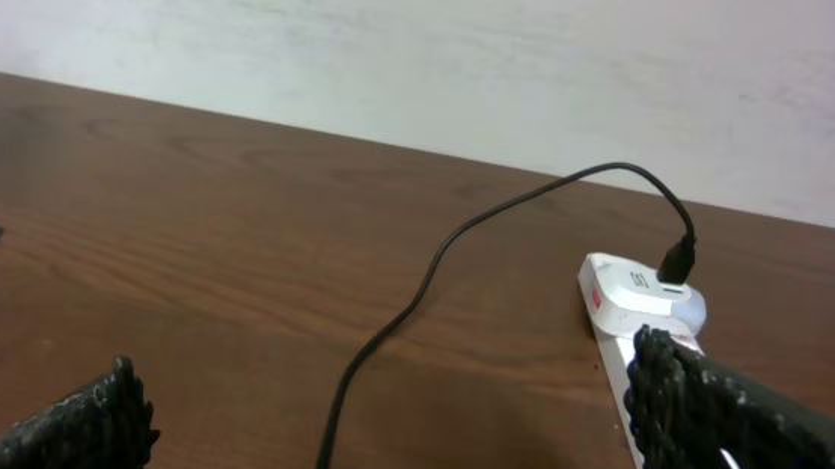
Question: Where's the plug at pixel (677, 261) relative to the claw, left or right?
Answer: The answer is right.

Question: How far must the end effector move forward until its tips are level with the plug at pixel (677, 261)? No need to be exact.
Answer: 21 centimeters from the fingertips.

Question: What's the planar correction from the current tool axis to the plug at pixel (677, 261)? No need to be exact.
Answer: The gripper should go 20 centimeters to the right and 9 centimeters down.

